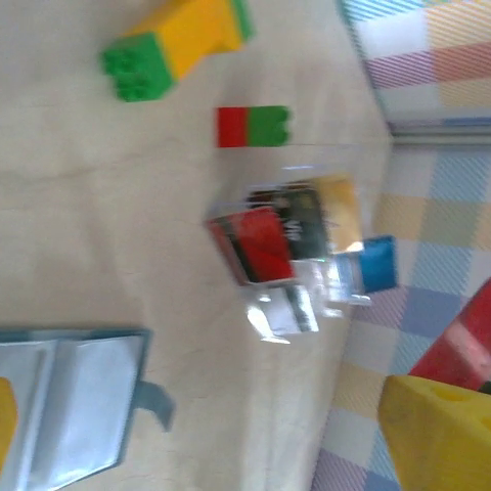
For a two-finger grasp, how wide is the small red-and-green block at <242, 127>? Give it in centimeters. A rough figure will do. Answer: Around 3 centimeters, I'd say.
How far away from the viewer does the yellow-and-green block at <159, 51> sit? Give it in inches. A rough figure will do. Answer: 9 inches.
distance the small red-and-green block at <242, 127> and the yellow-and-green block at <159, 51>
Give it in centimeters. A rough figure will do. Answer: I'd say 12 centimeters.
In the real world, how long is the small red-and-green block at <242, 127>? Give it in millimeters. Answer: 56 millimeters, roughly.
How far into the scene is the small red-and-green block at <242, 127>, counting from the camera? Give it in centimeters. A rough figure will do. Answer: It's roughly 33 centimeters from the lens.
